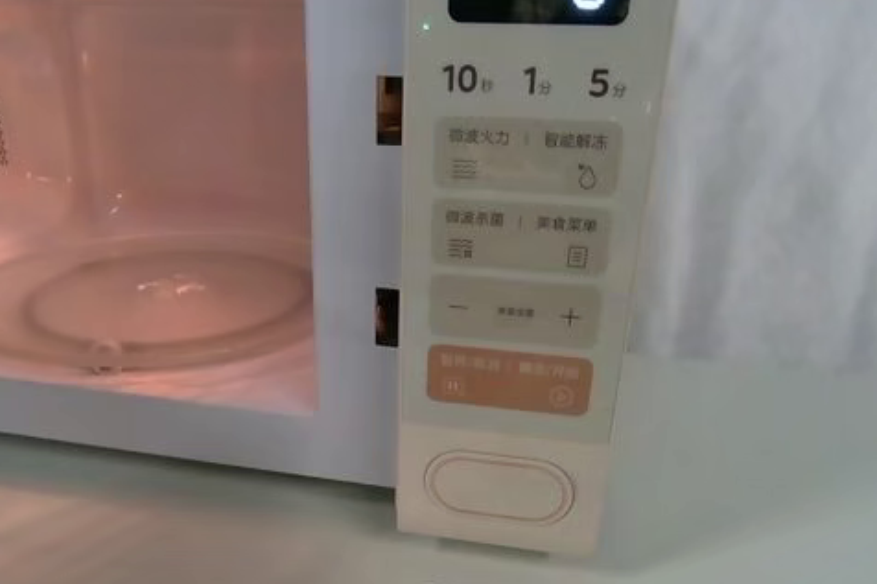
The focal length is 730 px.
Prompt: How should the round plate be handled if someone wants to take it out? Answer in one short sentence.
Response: Let it cool if it is hot, then lift it out level with a firm grip on its edges.

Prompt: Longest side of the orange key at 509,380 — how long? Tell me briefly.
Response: Probably 2 inches.

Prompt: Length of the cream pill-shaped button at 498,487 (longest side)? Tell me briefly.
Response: It's about 2 inches long.

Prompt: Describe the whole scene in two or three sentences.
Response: A white microwave stands open on a pale surface, with a round turntable inside its warmly lit, pinkish interior. Its control panel on the right has Chinese labels, grey-beige buttons, an orange button and a pill-shaped button at the bottom. Behind it on the right is a pale, blurry grey-and-white background.

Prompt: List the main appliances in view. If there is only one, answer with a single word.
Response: Microwave

